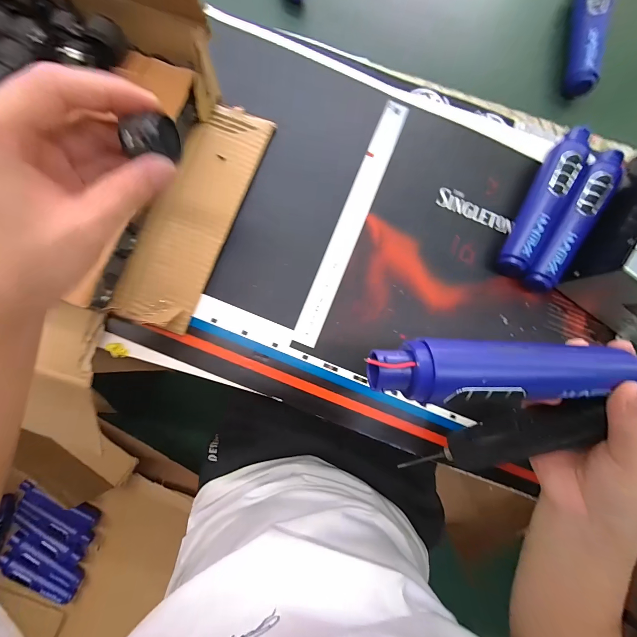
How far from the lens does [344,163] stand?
1.110 ft

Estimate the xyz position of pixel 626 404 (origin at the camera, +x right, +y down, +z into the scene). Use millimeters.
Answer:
(185, 52, 184)

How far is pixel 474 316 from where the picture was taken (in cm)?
32.6

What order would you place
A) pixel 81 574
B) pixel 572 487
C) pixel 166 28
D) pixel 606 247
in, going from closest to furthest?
pixel 572 487, pixel 166 28, pixel 606 247, pixel 81 574

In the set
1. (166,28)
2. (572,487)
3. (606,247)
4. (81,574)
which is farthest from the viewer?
(81,574)

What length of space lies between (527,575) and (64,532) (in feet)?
2.737

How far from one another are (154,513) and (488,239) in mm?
883

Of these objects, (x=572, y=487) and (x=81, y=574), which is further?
(x=81, y=574)

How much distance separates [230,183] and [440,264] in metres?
0.238

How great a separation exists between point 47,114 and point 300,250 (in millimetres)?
211

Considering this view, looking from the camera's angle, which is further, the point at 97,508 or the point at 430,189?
the point at 97,508

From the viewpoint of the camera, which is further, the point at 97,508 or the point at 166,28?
the point at 97,508

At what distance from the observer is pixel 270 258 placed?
0.321 meters

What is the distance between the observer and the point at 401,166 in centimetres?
34.2

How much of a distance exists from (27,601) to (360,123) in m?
1.106

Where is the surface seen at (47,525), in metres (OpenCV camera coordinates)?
(-0.564, 0.430, 0.637)

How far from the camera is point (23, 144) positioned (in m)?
0.147

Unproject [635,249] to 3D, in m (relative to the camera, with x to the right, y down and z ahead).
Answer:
(0.271, -0.059, 0.261)

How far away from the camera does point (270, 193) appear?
1.072 ft

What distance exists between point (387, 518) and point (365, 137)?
473mm

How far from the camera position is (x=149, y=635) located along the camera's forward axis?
213mm

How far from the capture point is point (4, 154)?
140 millimetres

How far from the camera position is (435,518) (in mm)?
458
